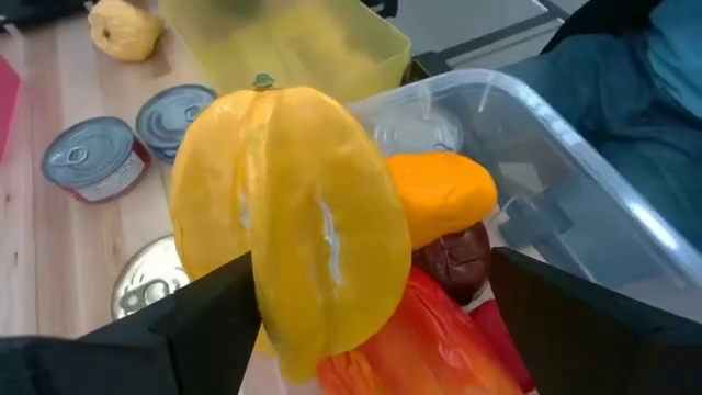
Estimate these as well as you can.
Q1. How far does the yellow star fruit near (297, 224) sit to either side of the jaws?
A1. Left: 1.0in.

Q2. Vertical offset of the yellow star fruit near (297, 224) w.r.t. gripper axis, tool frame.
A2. Up: 0.7in.

